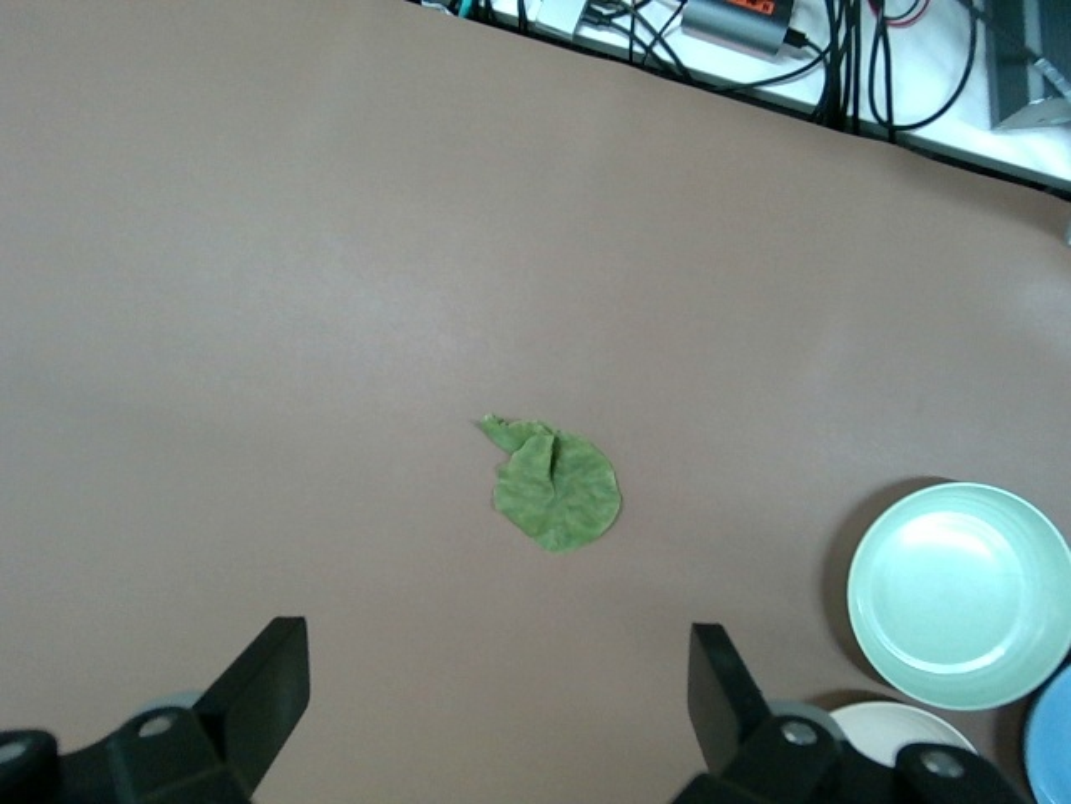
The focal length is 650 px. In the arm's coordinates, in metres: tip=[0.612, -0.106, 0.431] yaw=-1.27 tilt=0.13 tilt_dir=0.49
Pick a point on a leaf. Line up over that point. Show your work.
Leaf: at (556, 489)
Going straight down, the gripper lands at: (542, 496)
Error right in the picture ≈ 0.012 m
Error up in the picture ≈ 0.006 m
Picture right, in the arm's axes = (cos(yaw), sin(yaw)) = (cos(-1.27), sin(-1.27)) = (0.296, -0.955)
Picture up, in the arm's axes = (-sin(yaw), cos(yaw)) = (0.955, 0.296)
Move = error right * picture right + error up * picture up = 0.012 * (0.296, -0.955) + 0.006 * (0.955, 0.296) = (0.009, -0.010) m
Target = tip + move = (0.612, -0.106) + (0.009, -0.010) = (0.621, -0.116) m
Distance to move = sqrt(0.009^2 + (-0.010)^2) = 0.013 m
Lined up to begin with (within 0.02 m)? 0.013 < 0.02, so yes
